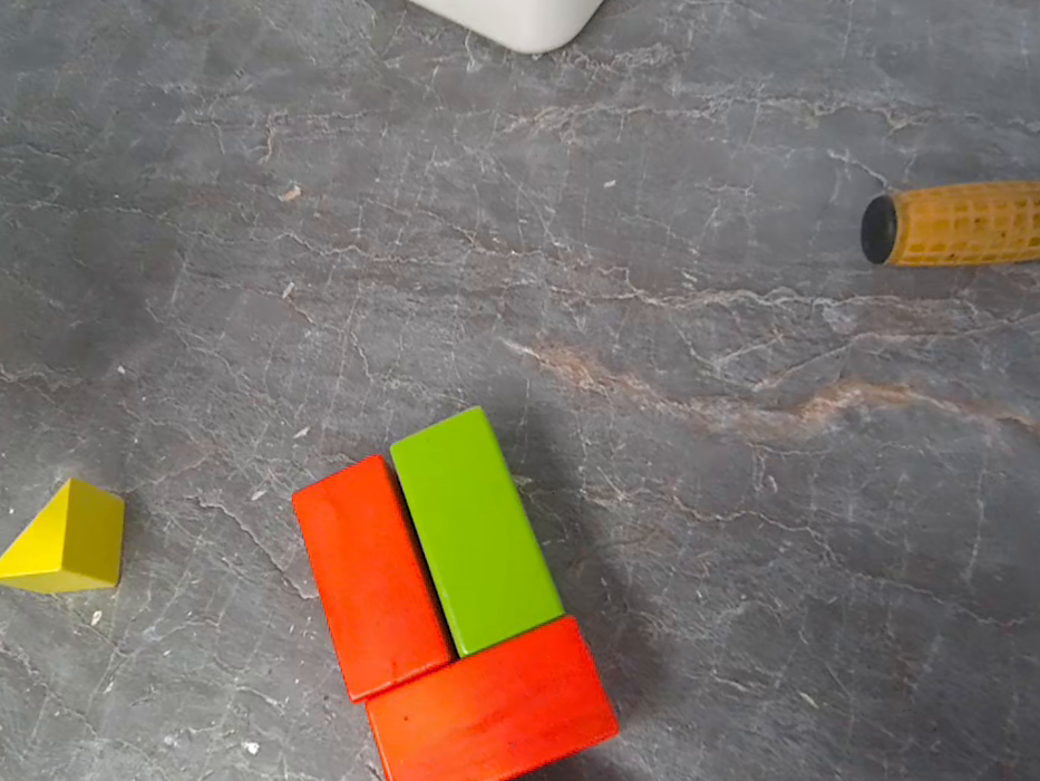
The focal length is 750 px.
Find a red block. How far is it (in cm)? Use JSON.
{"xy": [492, 717], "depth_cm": 19.1}
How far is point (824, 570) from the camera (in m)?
0.212
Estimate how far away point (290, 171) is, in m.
0.298
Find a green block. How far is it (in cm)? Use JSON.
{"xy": [492, 578], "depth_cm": 20.2}
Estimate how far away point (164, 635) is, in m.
0.250
